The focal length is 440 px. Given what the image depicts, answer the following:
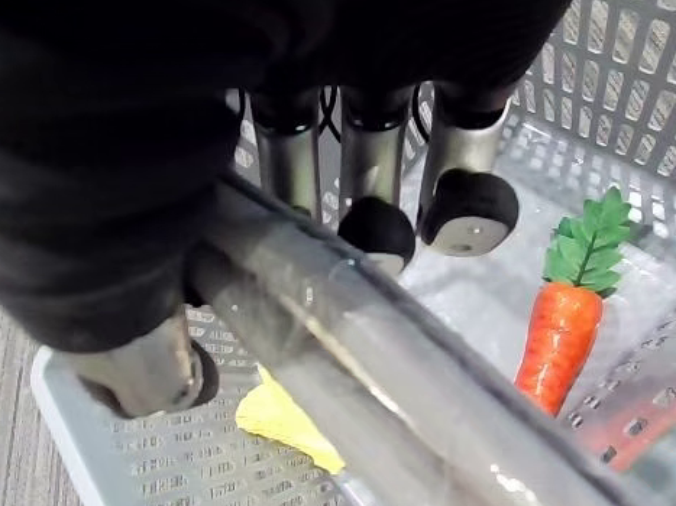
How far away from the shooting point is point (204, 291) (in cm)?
9.9

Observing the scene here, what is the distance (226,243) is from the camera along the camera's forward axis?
0.312 ft

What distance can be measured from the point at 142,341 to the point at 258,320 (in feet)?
0.084

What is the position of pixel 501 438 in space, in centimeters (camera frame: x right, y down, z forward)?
(2.7, 3.1, 7.3)

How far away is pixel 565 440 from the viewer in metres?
0.076

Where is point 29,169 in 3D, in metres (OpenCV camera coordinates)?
(-0.044, -0.012, 0.060)

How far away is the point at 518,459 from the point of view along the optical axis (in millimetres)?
71

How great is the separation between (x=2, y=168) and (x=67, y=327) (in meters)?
0.034

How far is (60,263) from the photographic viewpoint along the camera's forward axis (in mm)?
71

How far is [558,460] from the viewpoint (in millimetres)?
72

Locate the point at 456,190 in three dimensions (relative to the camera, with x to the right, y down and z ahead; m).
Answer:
(0.032, -0.017, 0.125)

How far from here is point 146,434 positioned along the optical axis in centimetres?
25.0

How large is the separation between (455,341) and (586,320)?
0.928 feet

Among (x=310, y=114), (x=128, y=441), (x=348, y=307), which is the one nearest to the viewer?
(x=348, y=307)

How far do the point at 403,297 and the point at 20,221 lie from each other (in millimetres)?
68

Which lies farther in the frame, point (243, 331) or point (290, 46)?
point (243, 331)

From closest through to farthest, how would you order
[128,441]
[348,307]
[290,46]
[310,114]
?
[290,46] < [348,307] < [310,114] < [128,441]

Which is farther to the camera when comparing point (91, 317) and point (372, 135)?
point (372, 135)

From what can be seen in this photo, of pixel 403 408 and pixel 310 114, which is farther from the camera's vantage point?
pixel 310 114

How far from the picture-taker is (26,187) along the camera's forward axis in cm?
6.1

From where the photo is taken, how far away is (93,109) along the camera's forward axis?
0.060m
